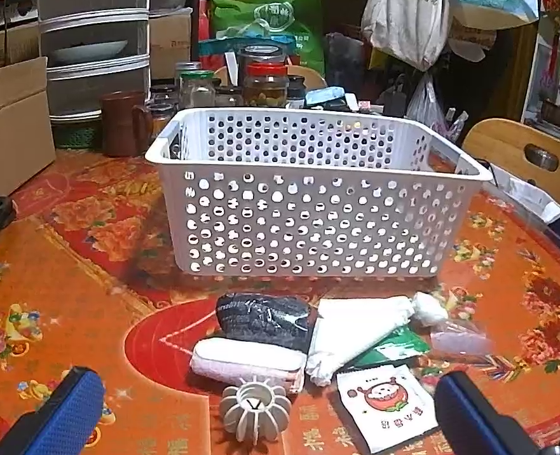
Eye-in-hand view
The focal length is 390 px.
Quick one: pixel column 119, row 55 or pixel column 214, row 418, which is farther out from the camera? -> pixel column 119, row 55
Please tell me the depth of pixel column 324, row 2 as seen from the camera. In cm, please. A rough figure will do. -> 132 cm
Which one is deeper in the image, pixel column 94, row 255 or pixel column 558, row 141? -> pixel column 558, row 141
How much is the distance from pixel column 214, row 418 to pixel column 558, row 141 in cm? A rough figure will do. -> 92 cm
